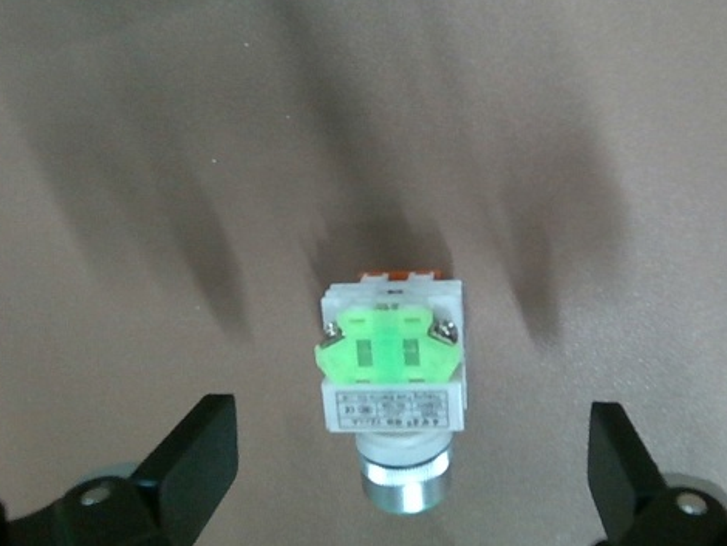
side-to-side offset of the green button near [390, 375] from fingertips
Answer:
Left by 0.005 m
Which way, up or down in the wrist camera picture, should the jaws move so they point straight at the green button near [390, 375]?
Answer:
Up
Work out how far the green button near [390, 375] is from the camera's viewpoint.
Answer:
0.154 m
